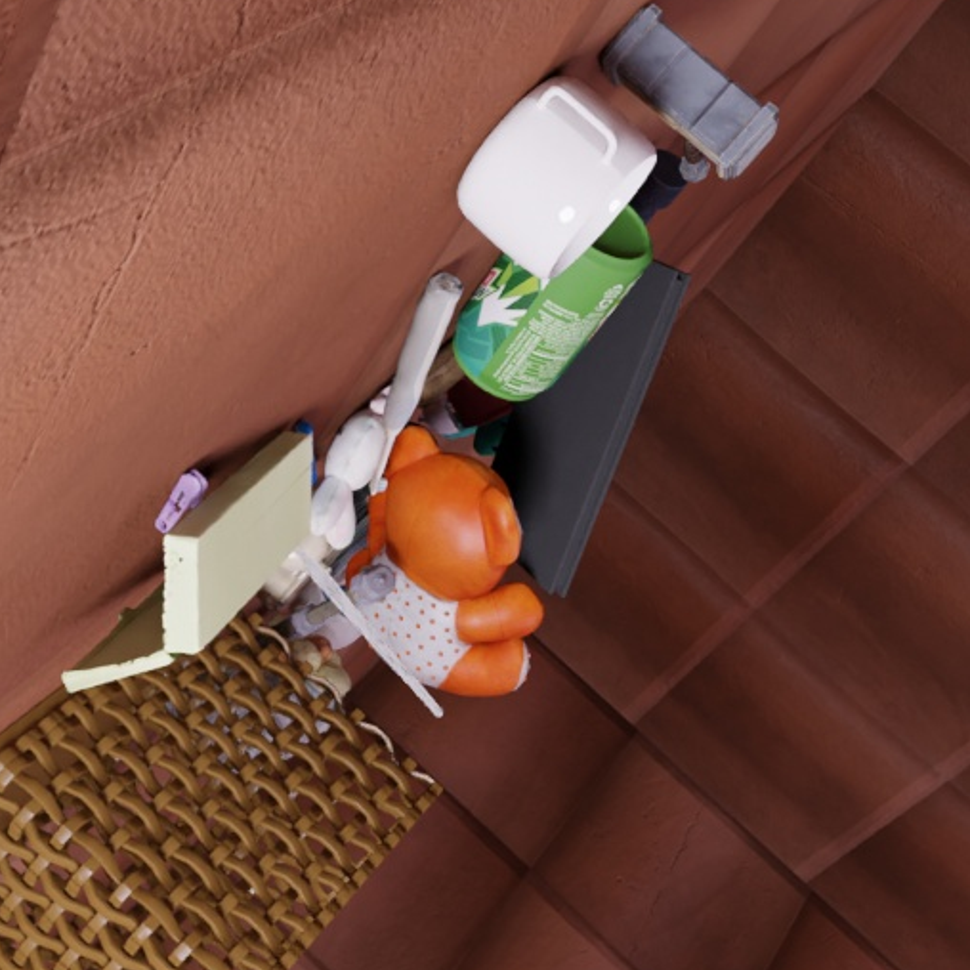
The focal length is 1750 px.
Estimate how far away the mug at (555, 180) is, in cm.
91.6
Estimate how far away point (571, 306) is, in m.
1.32
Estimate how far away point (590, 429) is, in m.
1.23
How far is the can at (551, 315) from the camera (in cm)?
119.3
